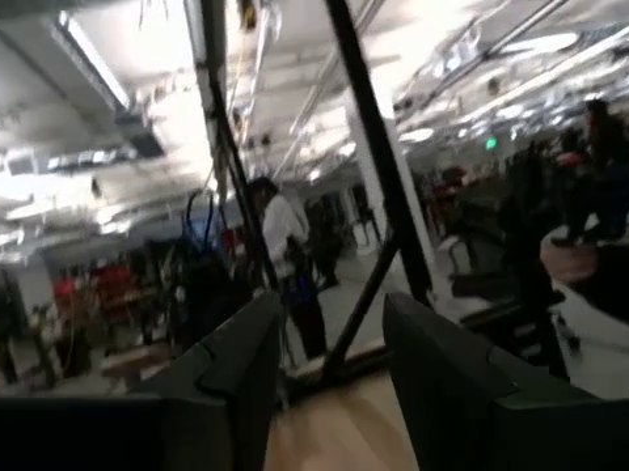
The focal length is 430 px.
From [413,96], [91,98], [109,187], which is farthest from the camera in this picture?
[413,96]

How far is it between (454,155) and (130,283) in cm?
430.3

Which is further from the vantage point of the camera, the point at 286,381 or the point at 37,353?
the point at 37,353

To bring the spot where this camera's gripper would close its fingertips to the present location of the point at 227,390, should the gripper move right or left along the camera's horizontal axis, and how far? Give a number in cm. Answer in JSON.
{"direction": "left", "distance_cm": 1.9}

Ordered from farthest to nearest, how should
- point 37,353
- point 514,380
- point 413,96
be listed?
point 413,96 → point 37,353 → point 514,380

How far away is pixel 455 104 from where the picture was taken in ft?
17.932

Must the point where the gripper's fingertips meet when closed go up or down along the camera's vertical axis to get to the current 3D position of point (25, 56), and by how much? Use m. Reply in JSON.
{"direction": "up", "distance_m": 1.446}

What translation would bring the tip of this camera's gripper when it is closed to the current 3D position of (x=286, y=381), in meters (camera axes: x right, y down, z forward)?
(-0.059, 0.252, 0.677)

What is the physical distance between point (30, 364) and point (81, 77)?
3093 millimetres

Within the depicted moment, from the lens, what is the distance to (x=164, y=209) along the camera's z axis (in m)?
5.167

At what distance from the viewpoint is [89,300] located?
188.88 inches

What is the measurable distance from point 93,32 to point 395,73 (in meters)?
3.326

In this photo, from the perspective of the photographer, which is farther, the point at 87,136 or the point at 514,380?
the point at 87,136

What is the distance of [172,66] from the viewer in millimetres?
4034

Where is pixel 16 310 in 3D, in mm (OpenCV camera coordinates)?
(-3295, 832, 4533)

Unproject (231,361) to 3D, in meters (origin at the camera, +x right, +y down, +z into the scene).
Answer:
(-0.014, 0.021, 0.068)

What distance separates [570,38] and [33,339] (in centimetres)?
716.0

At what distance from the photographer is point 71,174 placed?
16.335 feet

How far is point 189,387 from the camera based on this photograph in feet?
0.196

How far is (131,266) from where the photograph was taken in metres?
4.992

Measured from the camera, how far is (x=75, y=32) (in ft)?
10.341

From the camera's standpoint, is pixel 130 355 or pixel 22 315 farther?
pixel 22 315

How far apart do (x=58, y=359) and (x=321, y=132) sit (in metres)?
4.103

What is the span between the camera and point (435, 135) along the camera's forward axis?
17.967 feet

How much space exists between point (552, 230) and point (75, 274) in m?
5.144

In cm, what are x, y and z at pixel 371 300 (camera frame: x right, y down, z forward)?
(10.6, 12.1, 79.9)

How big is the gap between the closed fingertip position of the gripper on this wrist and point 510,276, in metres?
0.903
